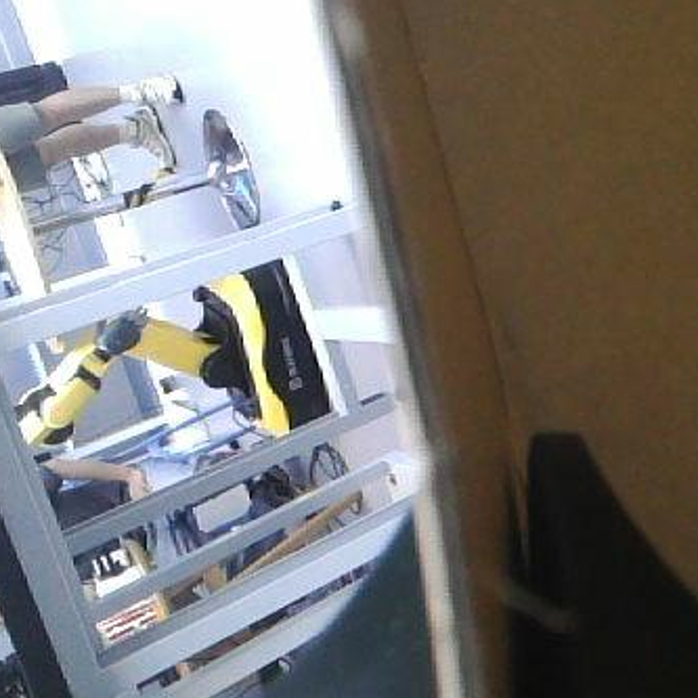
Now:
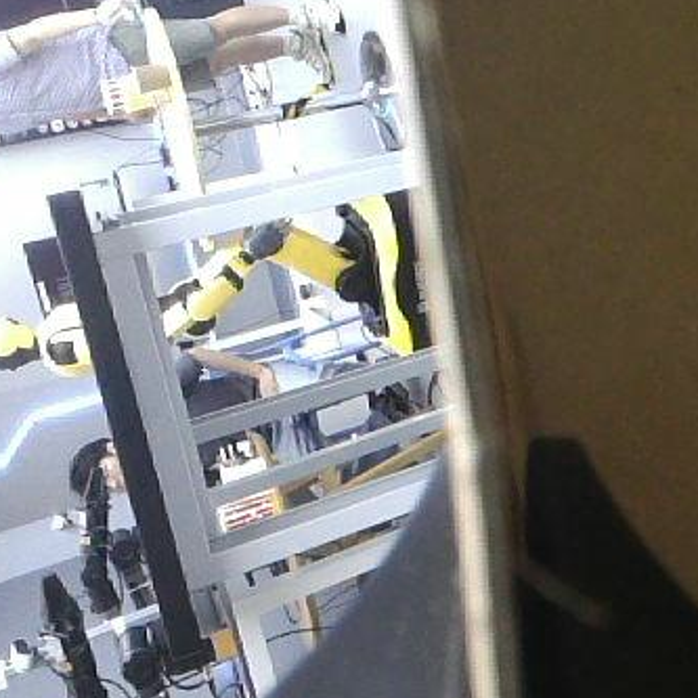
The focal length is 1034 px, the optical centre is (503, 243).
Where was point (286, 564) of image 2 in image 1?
[176, 672]
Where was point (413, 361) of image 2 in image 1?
[292, 440]
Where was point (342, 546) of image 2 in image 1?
[236, 642]
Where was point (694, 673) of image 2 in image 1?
on the gripper
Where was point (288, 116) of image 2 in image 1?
[131, 204]
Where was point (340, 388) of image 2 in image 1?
[217, 479]
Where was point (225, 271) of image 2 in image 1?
[79, 372]
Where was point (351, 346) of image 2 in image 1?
[222, 435]
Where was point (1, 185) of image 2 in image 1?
out of view
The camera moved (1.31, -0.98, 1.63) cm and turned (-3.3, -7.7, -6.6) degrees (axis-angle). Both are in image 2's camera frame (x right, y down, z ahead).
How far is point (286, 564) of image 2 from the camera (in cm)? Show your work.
In image 1: (176, 672)
Lens distortion: small
Without the rotation = (176, 672) rotated by (3.3, 7.7, 6.6) degrees = (288, 560)
Shift in y = 560 - 564 = -4 px, too small to triangulate
Depth by eye: about 190.0 cm
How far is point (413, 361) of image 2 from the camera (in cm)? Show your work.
In image 1: (292, 440)
Lens distortion: small
Without the rotation = (292, 440) rotated by (3.3, 7.7, 6.6) degrees = (417, 359)
Shift in x = 417 - 413 = 4 px, too small to triangulate
Depth by eye: about 274.0 cm
